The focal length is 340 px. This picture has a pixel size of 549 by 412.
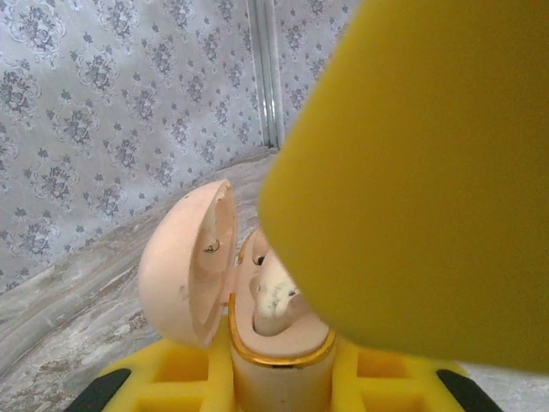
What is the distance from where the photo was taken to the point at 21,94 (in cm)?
43.1

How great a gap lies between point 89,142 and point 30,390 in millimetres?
340

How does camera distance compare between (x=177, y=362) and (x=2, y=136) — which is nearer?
(x=177, y=362)

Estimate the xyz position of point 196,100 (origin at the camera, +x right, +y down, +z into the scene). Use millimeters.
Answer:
(-160, -207, 659)

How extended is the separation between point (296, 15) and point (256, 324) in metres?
0.748

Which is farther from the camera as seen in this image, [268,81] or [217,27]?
[268,81]

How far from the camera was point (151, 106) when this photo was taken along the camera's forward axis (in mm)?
582

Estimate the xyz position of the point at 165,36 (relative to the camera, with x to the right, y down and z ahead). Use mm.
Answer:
(-194, -292, 574)

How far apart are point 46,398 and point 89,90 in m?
0.402

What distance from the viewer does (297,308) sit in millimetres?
66

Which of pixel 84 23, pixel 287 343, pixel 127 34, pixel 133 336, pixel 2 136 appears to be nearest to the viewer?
pixel 287 343

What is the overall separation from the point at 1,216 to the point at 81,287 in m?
0.144

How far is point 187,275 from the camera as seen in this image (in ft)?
0.182

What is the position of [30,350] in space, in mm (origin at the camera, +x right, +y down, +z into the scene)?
(-270, 156, 361)

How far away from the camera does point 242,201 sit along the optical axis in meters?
0.593

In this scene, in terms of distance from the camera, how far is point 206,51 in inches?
25.52

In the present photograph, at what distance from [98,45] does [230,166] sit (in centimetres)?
32.1

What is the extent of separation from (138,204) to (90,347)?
0.297 m

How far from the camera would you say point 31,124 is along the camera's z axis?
1.466 ft

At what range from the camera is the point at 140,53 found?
0.544m

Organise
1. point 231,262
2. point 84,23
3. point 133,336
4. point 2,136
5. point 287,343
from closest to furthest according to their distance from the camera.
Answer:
1. point 287,343
2. point 231,262
3. point 133,336
4. point 2,136
5. point 84,23

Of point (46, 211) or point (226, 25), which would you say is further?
point (226, 25)

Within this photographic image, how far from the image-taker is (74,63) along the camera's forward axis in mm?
471
